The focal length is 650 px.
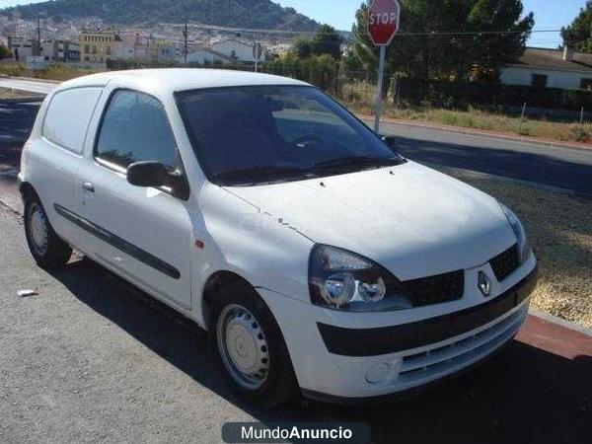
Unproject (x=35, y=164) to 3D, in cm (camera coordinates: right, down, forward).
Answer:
(-212, -47, 526)

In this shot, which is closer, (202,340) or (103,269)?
(202,340)

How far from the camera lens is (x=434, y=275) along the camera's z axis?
299 centimetres

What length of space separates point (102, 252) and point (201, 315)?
122 centimetres

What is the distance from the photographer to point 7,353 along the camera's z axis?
13.0ft

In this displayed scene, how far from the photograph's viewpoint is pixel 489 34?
133 feet

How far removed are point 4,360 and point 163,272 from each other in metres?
1.10

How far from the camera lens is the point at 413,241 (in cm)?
306

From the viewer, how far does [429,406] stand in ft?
11.3

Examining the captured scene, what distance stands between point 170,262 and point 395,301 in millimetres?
1427

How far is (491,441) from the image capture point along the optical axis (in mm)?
3137

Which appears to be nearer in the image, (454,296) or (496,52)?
(454,296)

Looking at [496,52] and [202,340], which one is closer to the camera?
[202,340]

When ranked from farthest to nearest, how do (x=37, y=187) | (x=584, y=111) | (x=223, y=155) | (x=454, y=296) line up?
1. (x=584, y=111)
2. (x=37, y=187)
3. (x=223, y=155)
4. (x=454, y=296)

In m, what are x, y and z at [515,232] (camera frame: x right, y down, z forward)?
(1.23, 0.06, 3.62)

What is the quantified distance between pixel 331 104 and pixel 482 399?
2.37m

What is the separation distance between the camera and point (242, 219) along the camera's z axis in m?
3.29

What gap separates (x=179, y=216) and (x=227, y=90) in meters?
1.02

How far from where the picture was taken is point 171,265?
3.72 metres

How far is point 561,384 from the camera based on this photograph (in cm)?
372

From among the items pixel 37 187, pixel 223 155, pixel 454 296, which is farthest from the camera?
pixel 37 187

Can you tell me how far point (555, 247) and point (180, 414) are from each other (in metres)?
4.20

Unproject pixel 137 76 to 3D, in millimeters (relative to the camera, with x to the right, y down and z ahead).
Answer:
(-1070, -983, 4371)
